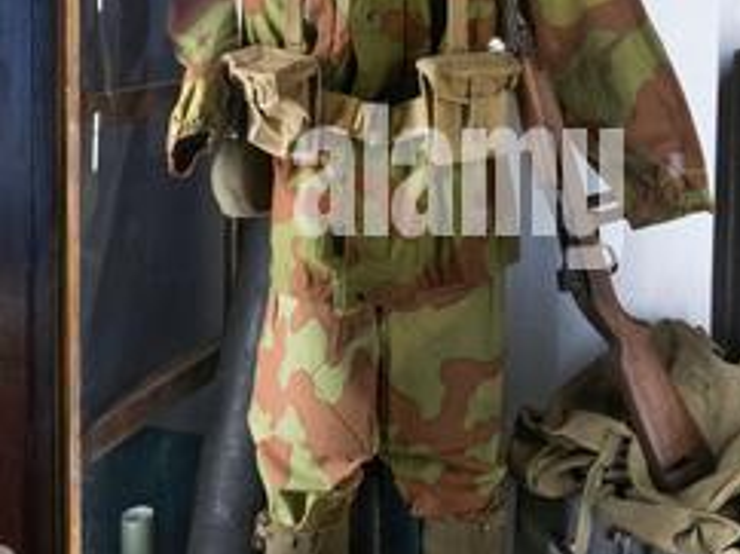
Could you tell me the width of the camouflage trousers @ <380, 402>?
0.38 m
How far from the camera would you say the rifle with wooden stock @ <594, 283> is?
2.78 m
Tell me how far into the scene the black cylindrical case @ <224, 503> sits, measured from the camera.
3.09 m
